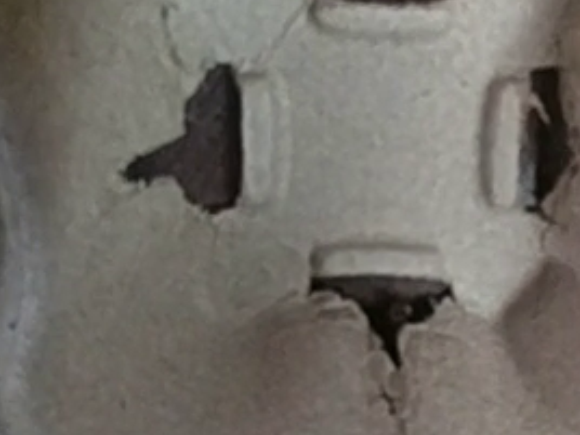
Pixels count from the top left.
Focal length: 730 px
Query: If I'm looking through this camera, how far away is the point at [516, 416]? Report lengths in centimeters.
Result: About 9.0 centimetres from the camera.
Query: Checking: how far is the moulded cardboard cup carrier located at [386, 133] from my camera right now? Report lengths in centimeters.
Result: Depth: 10.0 centimetres.
Query: Please report the distance between the lens and the point at [223, 345]. Report lengths in centimeters.
Result: I'd say 9.9 centimetres.
Query: how far away is the moulded cardboard cup carrier located at [386, 133] from the point at [126, 63]
Report lengths in centimeters.
Result: roughly 3.7 centimetres
Query: What's the as-the-crow-flies distance from the point at [57, 46] to the point at [516, 416]? Report lengths in centimeters.
Result: I'd say 7.2 centimetres.
Query: I'd like the distance from the camera to the point at [55, 280]. Report lengths in centimeters.
Result: Its depth is about 7.5 centimetres.
